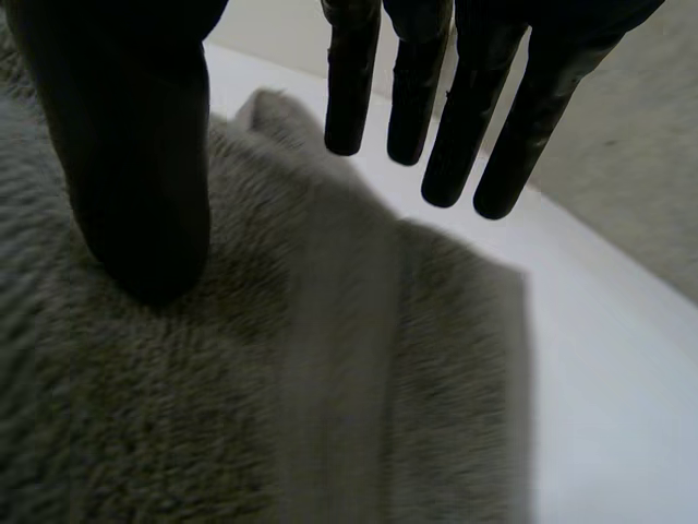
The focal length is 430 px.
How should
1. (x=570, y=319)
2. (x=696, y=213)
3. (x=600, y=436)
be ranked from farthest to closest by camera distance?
(x=696, y=213)
(x=570, y=319)
(x=600, y=436)

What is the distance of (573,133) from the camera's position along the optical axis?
0.581m

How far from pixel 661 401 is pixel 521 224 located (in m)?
0.217

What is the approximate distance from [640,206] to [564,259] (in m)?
0.172

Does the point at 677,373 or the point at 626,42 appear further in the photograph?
the point at 626,42

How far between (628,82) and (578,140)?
0.277 ft

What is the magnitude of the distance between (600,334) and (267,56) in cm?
55.0

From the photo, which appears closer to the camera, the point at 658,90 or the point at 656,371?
the point at 656,371

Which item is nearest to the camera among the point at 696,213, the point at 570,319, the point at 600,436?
the point at 600,436

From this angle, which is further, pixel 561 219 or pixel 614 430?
pixel 561 219

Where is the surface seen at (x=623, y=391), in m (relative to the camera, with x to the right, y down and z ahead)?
(0.184, 0.088, 0.281)

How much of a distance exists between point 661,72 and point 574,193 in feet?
0.537

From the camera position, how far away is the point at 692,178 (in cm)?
47.1

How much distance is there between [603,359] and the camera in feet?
0.992

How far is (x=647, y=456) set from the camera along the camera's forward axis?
247 mm

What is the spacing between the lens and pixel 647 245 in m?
0.505

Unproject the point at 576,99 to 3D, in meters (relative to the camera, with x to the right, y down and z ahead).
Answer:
(0.313, -0.215, 0.577)

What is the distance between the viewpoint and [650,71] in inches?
19.96

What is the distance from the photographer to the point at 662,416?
0.897ft

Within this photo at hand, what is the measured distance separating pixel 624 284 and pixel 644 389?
0.176m

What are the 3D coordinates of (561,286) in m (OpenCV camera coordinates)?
(0.187, 0.024, 0.371)

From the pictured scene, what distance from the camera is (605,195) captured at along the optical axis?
544mm

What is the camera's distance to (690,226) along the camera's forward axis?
18.56 inches
